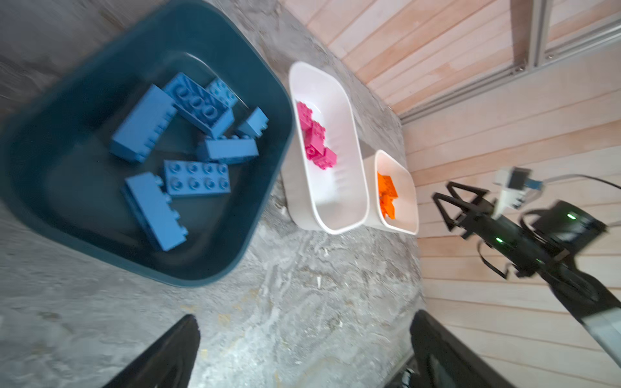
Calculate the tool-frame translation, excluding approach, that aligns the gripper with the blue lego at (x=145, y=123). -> left: 13.7cm, up: 5.8cm
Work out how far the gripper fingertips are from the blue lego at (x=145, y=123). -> 20.6cm
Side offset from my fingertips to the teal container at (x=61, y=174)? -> left: 18.7cm
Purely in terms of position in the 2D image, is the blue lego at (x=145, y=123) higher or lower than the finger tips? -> higher
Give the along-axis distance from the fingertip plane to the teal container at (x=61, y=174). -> 10.1cm
